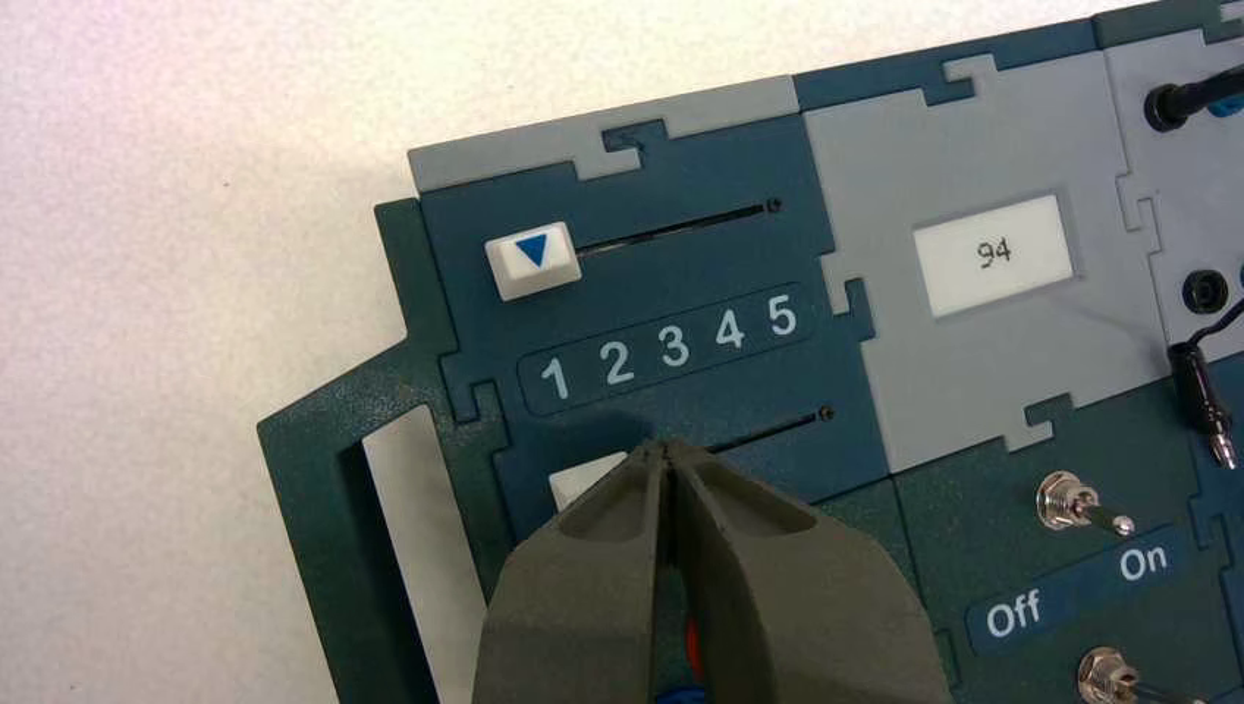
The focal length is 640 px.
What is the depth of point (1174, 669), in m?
0.190
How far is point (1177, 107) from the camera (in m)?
0.184
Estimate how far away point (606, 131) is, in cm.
15.7
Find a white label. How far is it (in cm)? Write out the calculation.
Pixel: (995, 255)
Endpoints: (983, 213), (1005, 297)
Span in pixels = √((1005 − 983)² + (297 − 213)²) = 87 px
True span ≈ 2.5 cm
Distance from the camera = focal length × true span / span in pixels = 640 × 2.5 / 87 = 18.4 cm
